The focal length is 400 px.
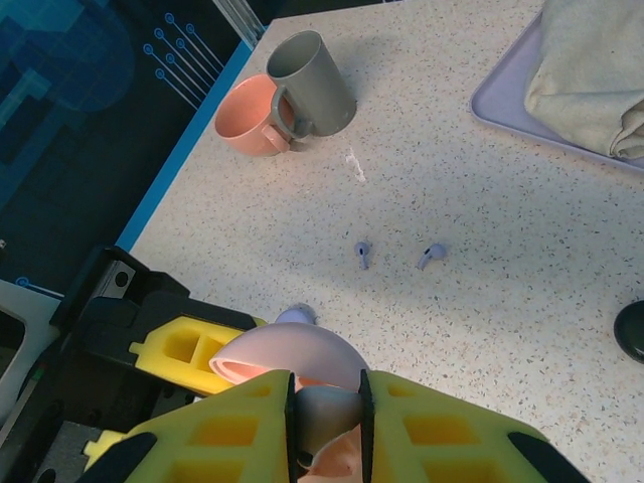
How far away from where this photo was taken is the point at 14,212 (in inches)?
23.70

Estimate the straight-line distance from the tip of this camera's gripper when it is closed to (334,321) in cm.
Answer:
34.1

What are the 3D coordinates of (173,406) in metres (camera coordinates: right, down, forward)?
(-0.063, 0.067, 0.164)

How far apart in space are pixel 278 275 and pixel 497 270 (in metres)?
0.254

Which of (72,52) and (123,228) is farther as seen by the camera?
(123,228)

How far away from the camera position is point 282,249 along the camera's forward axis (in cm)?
51.3

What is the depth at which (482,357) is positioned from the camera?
13.60 inches

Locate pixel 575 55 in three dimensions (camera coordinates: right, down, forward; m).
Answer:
(0.252, -0.190, 0.390)

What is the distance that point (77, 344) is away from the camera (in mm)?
128

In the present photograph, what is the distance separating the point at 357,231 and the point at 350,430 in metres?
0.387

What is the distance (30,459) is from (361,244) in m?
0.361

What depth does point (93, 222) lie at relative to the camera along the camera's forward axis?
0.696m

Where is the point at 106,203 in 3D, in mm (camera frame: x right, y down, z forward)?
(-391, -75, 705)

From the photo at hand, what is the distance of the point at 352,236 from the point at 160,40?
55.0 cm

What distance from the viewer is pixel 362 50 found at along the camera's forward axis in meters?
0.614

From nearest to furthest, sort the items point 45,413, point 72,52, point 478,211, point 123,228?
point 45,413, point 478,211, point 72,52, point 123,228

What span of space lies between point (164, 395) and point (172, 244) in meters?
0.502

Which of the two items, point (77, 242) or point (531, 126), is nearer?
point (531, 126)

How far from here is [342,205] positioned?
49.6 cm

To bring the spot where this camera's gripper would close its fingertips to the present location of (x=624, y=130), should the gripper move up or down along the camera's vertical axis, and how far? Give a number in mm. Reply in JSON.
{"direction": "up", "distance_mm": 136}

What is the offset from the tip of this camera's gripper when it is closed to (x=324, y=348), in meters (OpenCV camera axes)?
(-0.001, -0.008, 0.008)

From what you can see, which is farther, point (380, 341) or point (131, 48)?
point (131, 48)

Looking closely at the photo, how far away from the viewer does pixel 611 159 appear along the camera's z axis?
1.153 feet

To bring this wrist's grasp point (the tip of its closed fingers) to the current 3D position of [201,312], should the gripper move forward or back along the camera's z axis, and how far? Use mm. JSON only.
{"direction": "forward", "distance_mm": 37}

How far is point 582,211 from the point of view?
359 millimetres

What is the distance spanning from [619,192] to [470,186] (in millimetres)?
131

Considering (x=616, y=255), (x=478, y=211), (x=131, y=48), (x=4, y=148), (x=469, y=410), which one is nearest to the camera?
(x=469, y=410)
